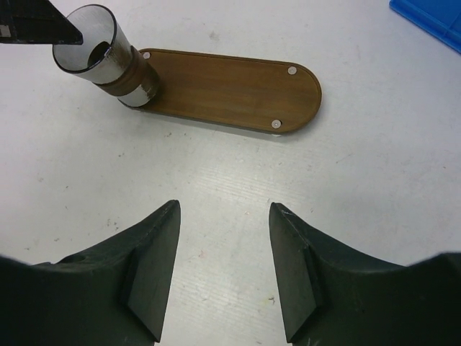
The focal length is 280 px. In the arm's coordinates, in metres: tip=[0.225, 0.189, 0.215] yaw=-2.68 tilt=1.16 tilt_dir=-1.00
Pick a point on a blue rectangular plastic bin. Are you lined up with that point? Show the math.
Blue rectangular plastic bin: pixel (437, 16)
Spot straight below the gripper: (267, 233)
Gap right in the picture ≈ 0.221 m
Gap up in the picture ≈ 0.258 m
Picture right, in the arm's axes = (cos(yaw), sin(yaw)) = (cos(-2.68), sin(-2.68)) = (-0.895, -0.445)
Picture up, in the arm's axes = (-sin(yaw), cos(yaw)) = (0.445, -0.895)
Move = gap right × picture right + gap up × picture up = 0.221 × (-0.895, -0.445) + 0.258 × (0.445, -0.895) = (-0.083, -0.329) m
Target = tip + move = (0.225, 0.189) + (-0.083, -0.329) = (0.142, -0.140) m
Distance to move = √((-0.083)² + (-0.329)²) = 0.339 m
Lined up (within 0.02 m)? 0.339 ≥ 0.02, so no
